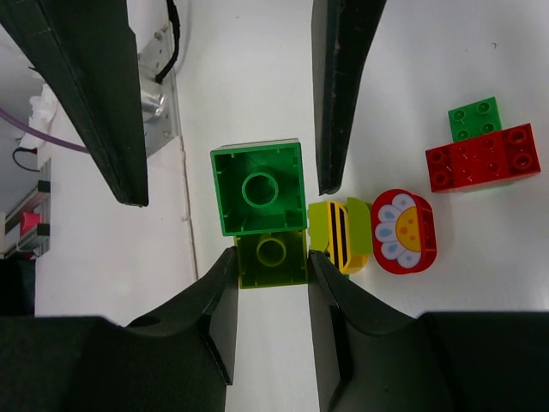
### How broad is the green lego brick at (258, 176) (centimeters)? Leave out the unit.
3.1

